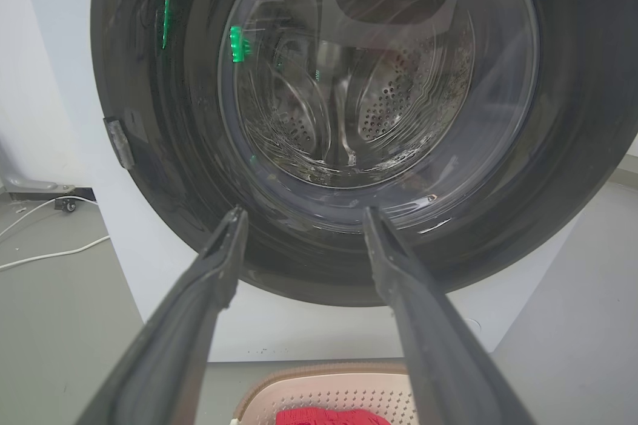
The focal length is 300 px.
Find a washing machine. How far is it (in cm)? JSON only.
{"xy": [441, 106], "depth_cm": 35.4}
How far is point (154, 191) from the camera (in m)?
0.300
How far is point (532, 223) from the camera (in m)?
0.324
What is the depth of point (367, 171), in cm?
39.9
